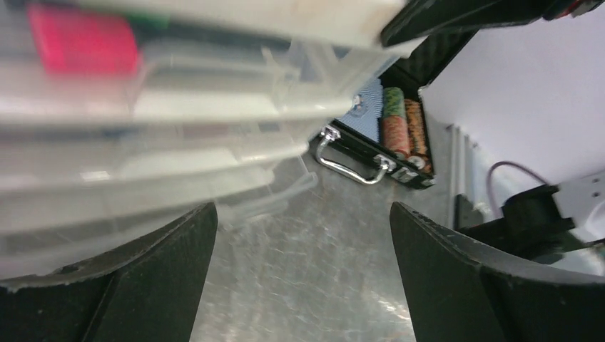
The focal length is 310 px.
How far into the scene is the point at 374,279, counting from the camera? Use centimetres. 35.5 centimetres.
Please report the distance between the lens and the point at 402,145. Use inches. 17.0 inches.
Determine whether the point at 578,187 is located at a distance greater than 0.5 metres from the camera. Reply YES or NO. NO.
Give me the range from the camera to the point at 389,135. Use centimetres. 44.4 centimetres.
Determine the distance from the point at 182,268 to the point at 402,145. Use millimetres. 376 millimetres.
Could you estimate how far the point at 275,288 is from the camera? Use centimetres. 28.4 centimetres.
